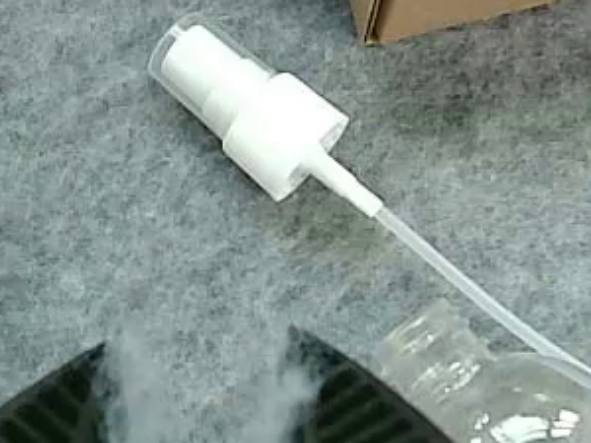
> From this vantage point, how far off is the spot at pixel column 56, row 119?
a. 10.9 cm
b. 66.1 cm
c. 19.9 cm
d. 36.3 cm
c
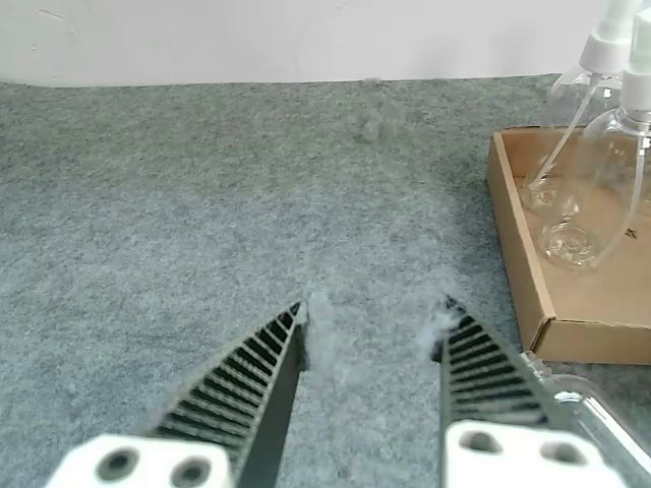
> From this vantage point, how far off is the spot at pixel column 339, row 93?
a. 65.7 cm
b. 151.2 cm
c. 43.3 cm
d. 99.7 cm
c
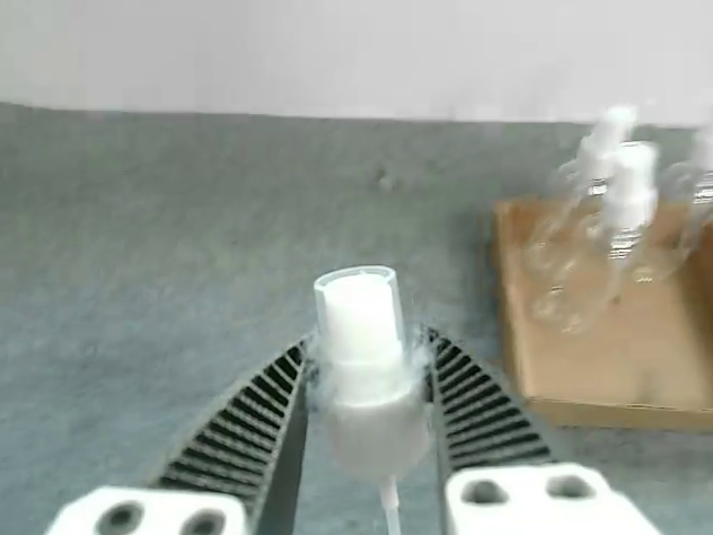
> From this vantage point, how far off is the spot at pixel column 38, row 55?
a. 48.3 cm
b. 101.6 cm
a
